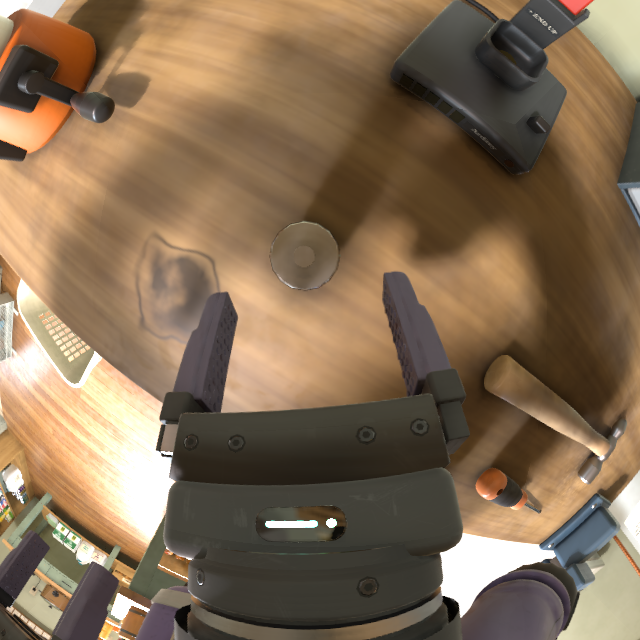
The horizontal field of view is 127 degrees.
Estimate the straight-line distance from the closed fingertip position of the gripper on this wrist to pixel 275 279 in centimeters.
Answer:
7.1

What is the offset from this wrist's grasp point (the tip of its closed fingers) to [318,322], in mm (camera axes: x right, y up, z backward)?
(5, -13, -73)

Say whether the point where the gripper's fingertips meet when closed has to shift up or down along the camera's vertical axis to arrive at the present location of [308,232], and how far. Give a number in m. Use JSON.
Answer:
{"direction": "up", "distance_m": 0.029}

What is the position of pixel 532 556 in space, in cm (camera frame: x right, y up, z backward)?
(99.5, -110.7, -75.9)

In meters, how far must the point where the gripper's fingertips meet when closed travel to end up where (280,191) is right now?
0.091

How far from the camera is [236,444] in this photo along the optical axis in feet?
0.210

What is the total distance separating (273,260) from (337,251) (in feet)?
0.100

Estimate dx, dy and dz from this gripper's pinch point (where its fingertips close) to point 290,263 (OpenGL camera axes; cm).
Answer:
(-0.8, 1.5, -0.4)

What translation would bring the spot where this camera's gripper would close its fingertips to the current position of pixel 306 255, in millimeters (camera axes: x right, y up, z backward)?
(0, 18, -1)

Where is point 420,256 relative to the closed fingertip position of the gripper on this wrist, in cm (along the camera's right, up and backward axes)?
(7.5, 3.2, -5.8)

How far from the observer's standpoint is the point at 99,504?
1.577 meters

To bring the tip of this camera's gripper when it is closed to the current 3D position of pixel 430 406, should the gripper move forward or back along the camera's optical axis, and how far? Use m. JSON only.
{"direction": "back", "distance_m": 0.064}

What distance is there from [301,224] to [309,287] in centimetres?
3.0

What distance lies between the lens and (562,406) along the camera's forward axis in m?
0.198

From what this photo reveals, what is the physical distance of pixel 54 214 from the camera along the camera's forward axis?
178 millimetres

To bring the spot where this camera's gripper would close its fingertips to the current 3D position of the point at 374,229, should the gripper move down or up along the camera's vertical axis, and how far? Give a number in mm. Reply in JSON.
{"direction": "up", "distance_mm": 49}

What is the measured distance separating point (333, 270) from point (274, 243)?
3.1 cm

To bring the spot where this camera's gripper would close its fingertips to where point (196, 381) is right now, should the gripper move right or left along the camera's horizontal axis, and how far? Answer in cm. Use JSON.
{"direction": "left", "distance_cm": 3.6}

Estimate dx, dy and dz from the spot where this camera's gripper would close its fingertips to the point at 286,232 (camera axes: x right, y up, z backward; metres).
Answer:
(-0.009, 0.030, 0.000)

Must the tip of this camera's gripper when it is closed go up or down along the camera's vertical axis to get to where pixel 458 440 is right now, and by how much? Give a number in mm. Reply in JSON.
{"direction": "down", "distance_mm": 45}
